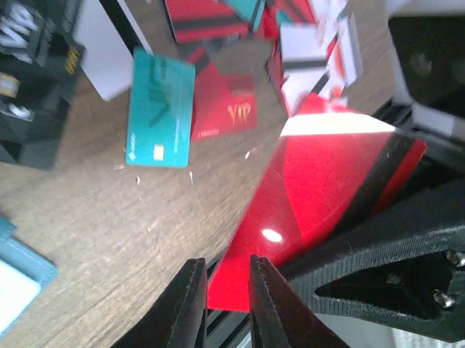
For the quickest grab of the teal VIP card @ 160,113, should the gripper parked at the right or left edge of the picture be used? left
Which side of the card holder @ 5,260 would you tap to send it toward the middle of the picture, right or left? left
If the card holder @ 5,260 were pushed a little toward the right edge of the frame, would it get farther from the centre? no
